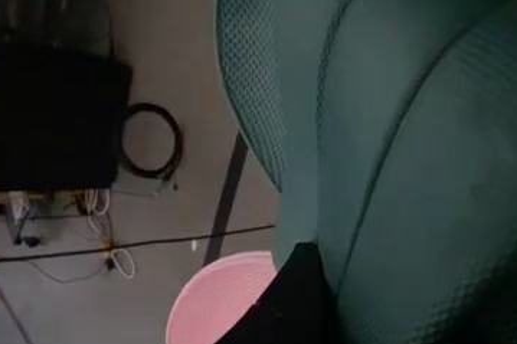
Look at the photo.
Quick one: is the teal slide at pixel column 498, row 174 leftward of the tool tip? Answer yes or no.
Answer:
no
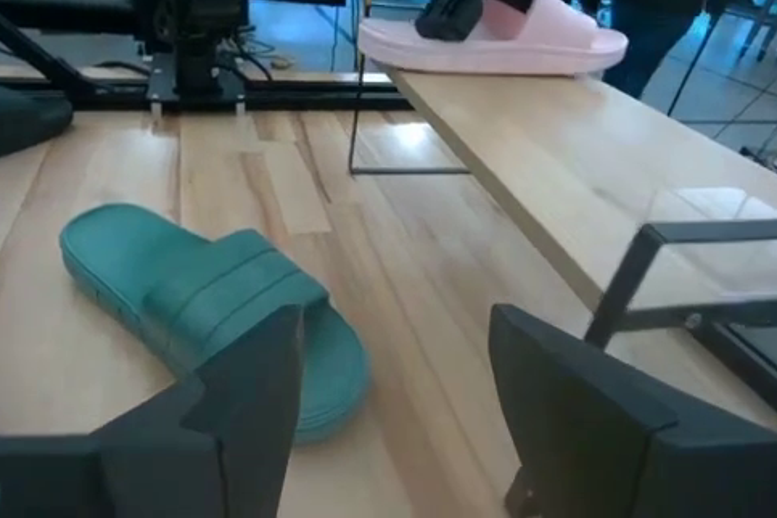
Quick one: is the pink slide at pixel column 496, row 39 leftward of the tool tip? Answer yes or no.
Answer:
no
